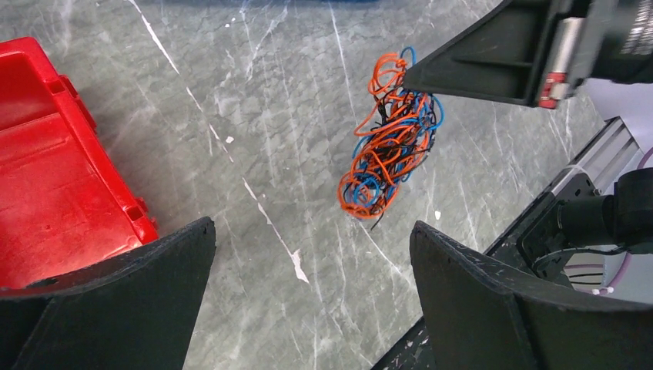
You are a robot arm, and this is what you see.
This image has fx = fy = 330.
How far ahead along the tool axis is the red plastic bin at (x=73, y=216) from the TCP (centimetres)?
The axial distance from the jaws to the red plastic bin at (x=73, y=216) is 5.7 cm.
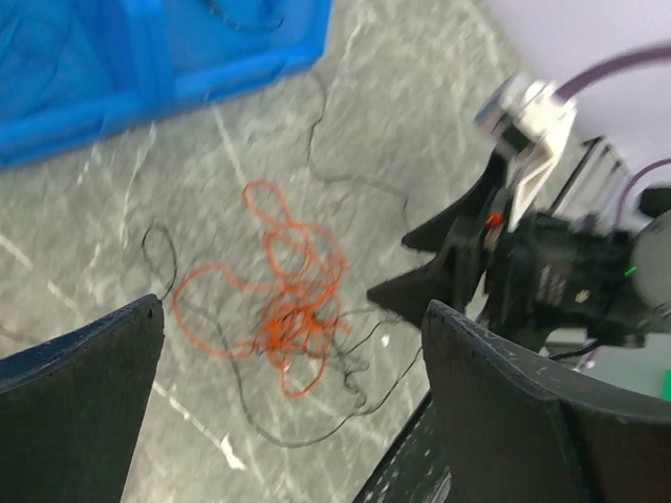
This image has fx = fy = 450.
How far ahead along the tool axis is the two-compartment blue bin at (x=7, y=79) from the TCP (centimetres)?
The axial distance from the jaws to the two-compartment blue bin at (x=7, y=79) is 22.7 cm.
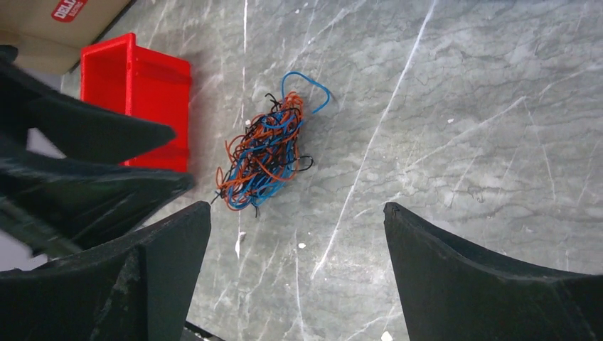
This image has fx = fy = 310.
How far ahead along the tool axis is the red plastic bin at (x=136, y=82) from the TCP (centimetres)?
The axial distance from the jaws to the red plastic bin at (x=136, y=82) is 19.6 cm.
